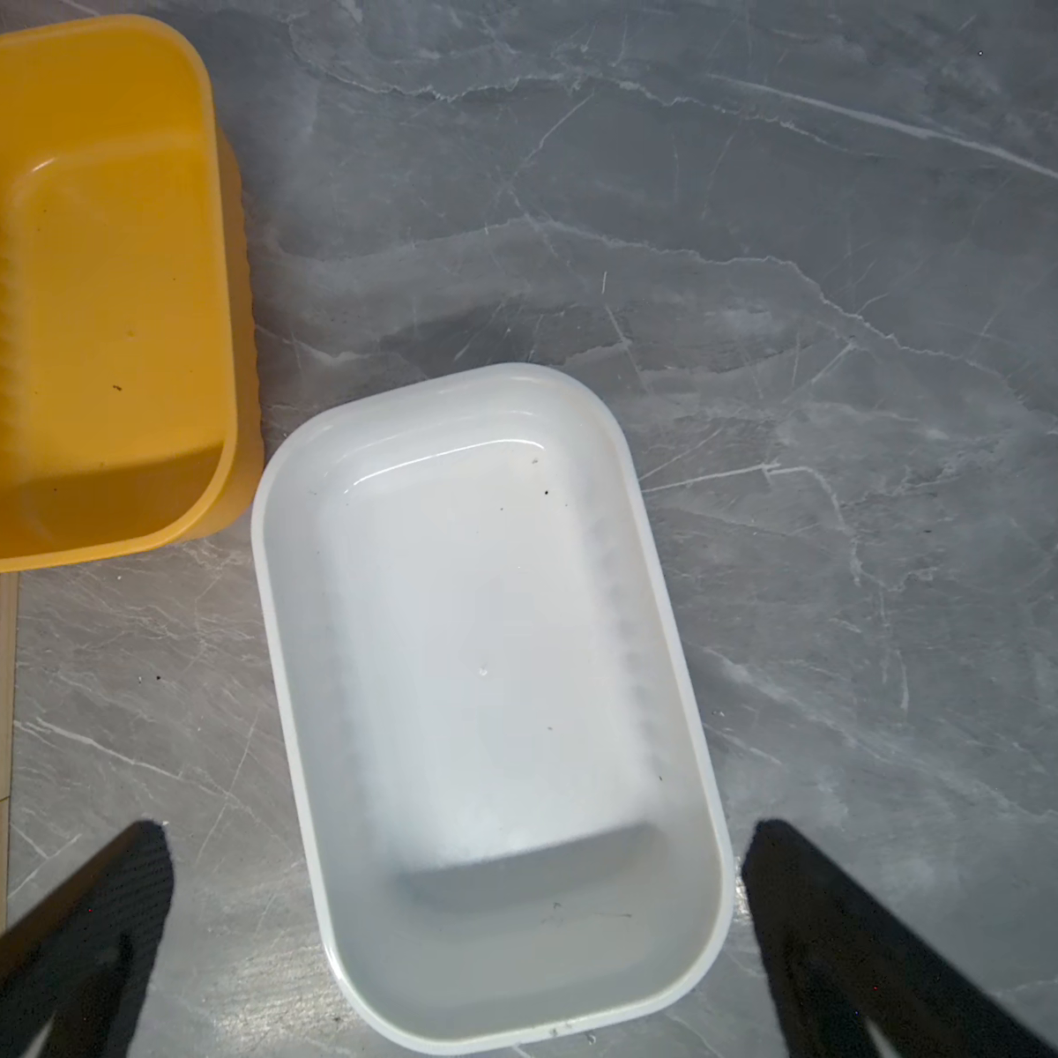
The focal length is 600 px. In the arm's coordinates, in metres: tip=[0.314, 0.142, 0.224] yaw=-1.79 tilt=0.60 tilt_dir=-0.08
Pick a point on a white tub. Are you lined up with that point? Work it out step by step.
White tub: pixel (488, 643)
Spot straight below the gripper: (487, 670)
Offset right in the image ≈ 0.000 m
Offset up in the image ≈ 0.012 m
Image right, in the arm's axes = (cos(yaw), sin(yaw)) = (cos(-1.79), sin(-1.79)) = (-0.217, -0.976)
Image up, in the arm's axes = (-sin(yaw), cos(yaw)) = (0.976, -0.217)
Move = offset right × image right + offset up × image up = 0.000 × (-0.217, -0.976) + 0.012 × (0.976, -0.217) = (0.012, -0.003) m
Target = tip + move = (0.314, 0.142) + (0.012, -0.003) = (0.326, 0.139) m
Distance to move = √(0.012² + (-0.003)²) = 0.012 m
Lined up (within 0.02 m)? 0.012 < 0.02, so yes
